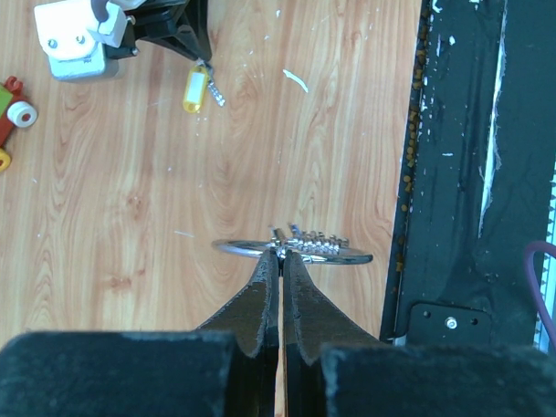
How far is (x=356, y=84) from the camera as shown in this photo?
0.378 m

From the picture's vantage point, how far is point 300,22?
1.282 ft

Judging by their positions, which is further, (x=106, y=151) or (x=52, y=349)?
(x=106, y=151)

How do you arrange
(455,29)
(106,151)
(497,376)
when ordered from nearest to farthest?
(497,376) → (455,29) → (106,151)

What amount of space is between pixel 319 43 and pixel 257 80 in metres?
0.071

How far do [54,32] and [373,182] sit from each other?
27.6cm

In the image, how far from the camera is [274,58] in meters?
0.397

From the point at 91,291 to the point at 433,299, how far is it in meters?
0.364

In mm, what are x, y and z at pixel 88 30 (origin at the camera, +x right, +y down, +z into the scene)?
(-113, -106, 237)

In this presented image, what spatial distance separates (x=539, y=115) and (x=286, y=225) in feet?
0.812

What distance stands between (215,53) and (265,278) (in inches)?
13.99

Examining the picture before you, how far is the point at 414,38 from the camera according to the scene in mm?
365

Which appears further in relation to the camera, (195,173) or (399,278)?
(195,173)

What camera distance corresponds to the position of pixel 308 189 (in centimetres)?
38.9

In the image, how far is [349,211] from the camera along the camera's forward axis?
1.246 ft

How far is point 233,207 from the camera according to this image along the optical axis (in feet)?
1.336

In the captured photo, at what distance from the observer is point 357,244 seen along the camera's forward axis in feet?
1.241

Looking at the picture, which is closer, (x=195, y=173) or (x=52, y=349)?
(x=52, y=349)

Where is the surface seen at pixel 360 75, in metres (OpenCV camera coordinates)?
(0.079, -0.128, 0.377)

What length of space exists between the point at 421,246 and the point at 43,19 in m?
0.337

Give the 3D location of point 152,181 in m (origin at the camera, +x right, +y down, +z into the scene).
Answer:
(-0.136, -0.030, 0.429)

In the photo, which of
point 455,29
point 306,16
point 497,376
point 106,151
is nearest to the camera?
point 497,376

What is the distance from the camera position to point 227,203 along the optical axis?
40.9cm
